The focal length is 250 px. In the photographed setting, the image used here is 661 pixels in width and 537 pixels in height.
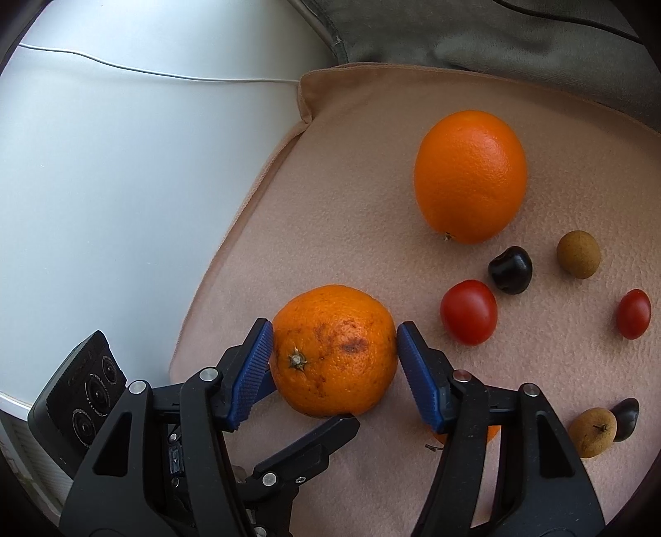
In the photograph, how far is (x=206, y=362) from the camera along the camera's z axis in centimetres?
22.8

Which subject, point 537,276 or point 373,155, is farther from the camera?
point 373,155

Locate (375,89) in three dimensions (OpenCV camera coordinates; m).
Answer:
(0.045, -0.178, 0.218)

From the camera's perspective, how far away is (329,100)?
247 millimetres

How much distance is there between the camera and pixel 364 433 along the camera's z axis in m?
0.13

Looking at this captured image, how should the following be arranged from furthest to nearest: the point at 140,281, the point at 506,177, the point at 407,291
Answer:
the point at 140,281 > the point at 407,291 > the point at 506,177

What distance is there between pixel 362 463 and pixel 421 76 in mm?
315

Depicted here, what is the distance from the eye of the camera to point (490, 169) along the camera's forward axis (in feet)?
0.31

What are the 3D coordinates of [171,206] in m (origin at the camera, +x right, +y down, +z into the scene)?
(-0.159, -0.054, 0.213)

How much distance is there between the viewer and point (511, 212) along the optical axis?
0.340 feet

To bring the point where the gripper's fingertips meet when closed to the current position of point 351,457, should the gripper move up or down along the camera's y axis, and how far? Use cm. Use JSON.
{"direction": "down", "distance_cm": 8.5}

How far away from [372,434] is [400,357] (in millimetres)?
61

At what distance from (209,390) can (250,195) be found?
23.5 cm

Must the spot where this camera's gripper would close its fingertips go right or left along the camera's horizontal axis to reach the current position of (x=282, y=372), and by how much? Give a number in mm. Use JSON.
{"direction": "left", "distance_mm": 25}

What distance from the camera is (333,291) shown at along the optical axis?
0.13 m

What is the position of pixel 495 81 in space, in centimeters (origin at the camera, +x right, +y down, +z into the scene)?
(14.0, -15.4, 14.2)

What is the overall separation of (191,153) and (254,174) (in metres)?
0.08

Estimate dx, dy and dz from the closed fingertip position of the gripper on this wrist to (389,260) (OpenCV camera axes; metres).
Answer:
(0.036, -0.037, 0.032)

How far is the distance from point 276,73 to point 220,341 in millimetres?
291

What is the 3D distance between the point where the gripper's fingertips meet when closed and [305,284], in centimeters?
6.9

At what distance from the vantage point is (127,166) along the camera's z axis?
163mm

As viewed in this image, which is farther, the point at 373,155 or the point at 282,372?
the point at 373,155

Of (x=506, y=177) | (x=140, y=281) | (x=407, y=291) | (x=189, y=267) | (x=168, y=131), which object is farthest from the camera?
(x=189, y=267)

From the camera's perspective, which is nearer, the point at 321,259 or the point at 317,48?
the point at 321,259

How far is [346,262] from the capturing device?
17.9cm

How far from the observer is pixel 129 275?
0.20 meters

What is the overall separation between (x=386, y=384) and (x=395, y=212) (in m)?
0.11
